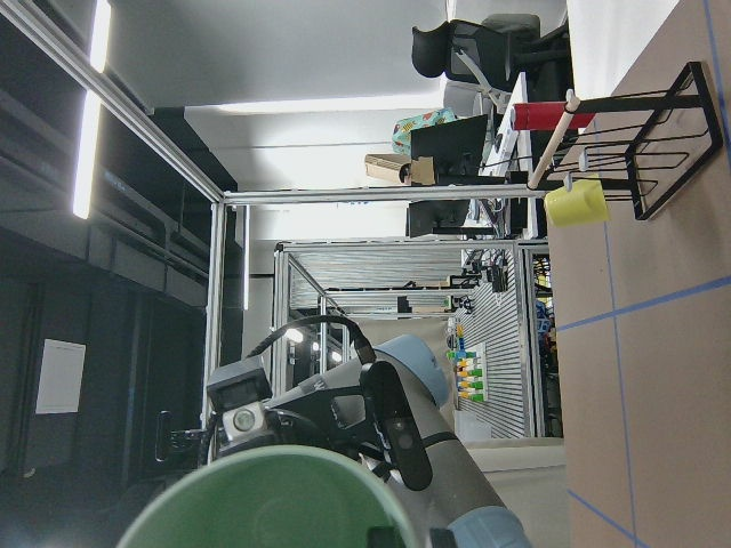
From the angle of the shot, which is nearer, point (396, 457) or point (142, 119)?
point (396, 457)

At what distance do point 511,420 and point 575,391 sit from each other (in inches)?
40.78

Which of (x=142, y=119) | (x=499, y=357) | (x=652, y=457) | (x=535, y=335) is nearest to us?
(x=652, y=457)

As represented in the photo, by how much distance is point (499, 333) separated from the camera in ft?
7.970

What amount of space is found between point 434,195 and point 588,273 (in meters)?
0.492

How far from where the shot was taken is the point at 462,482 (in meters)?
0.372

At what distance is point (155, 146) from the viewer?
1.045 meters

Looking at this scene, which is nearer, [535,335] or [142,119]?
[142,119]

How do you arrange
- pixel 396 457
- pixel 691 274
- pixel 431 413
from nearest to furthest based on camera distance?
pixel 396 457, pixel 431 413, pixel 691 274

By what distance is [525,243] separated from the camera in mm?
2088

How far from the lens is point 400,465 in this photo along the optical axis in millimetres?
349

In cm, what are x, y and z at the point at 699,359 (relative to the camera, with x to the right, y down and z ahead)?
(45.2, 11.8, 71.2)

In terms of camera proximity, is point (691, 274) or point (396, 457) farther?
point (691, 274)

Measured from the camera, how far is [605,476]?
1066mm

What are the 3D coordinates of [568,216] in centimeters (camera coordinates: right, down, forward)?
(31.2, -8.6, 81.1)

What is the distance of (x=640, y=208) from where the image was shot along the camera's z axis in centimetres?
86.7

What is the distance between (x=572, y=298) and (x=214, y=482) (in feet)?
3.948

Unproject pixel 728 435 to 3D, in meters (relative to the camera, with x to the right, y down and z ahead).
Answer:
(0.449, 0.203, 0.650)

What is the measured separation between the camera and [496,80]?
3.083 meters

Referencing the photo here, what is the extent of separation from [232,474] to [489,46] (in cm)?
313.2

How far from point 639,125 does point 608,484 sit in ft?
2.283

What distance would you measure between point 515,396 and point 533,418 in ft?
0.666

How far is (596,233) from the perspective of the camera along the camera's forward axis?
3.541 feet
